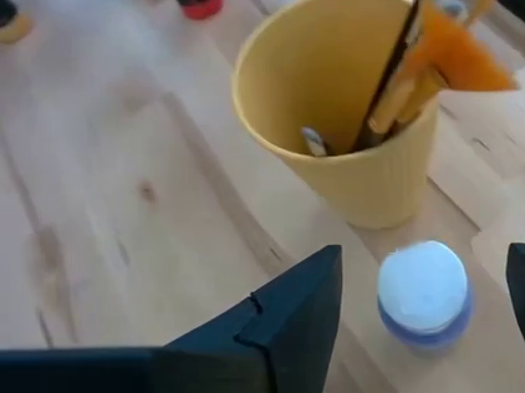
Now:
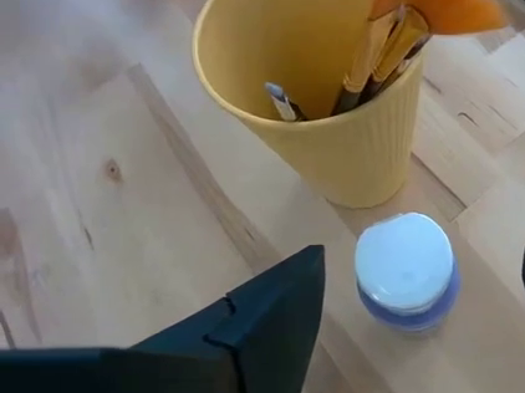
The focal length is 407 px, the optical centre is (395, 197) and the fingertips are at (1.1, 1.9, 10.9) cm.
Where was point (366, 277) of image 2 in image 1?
[387, 300]
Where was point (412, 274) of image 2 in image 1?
[430, 296]
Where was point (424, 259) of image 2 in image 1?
[441, 284]
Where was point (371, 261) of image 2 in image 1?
[393, 285]
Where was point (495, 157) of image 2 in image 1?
[508, 182]
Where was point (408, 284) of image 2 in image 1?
[426, 305]
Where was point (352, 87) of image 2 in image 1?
[377, 129]
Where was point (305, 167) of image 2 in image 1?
[330, 194]
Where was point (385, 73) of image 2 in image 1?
[406, 116]
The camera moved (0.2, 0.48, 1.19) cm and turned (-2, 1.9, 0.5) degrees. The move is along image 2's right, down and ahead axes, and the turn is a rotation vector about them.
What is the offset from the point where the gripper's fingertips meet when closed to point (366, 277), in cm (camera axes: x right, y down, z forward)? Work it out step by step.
In image 1: (387, 300)
Lens distortion: small
Without the rotation = (387, 300) rotated by (2, -1.9, -0.5) degrees = (374, 285)
Shift in x = 374 − 366 = 8 px, too small to triangulate
Depth ≈ 10.8 cm
Right of the camera = (x − centre x) × depth / focal length = (366 − 395) × 10.8 / 407 = -0.8 cm
Down from the camera = (y − centre y) × depth / focal length = (277 − 197) × 10.8 / 407 = 2.1 cm
From the fingertips = (right, down, depth) − fingertips = (-0.8, 2.1, 10.8) − (1.1, 1.9, 10.9) = (-1.9, 0.2, -0.1) cm
Would closing now pinch that exact spot? yes
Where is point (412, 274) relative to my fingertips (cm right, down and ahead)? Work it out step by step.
In image 1: (430, 296)
Lens distortion: small
Without the rotation = (430, 296) rotated by (2, -1.9, -0.5) degrees = (417, 281)
Shift in y = 281 − 274 = 7 px, too small to triangulate
Depth ≈ 10.7 cm
Right of the camera = (x − centre x) × depth / focal length = (412 − 395) × 10.7 / 407 = 0.4 cm
Down from the camera = (y − centre y) × depth / focal length = (274 − 197) × 10.7 / 407 = 2.0 cm
From the fingertips = (right, down, depth) − fingertips = (0.4, 2.0, 10.7) − (1.1, 1.9, 10.9) = (-0.7, 0.1, -0.2) cm
Would closing now pinch that exact spot? yes
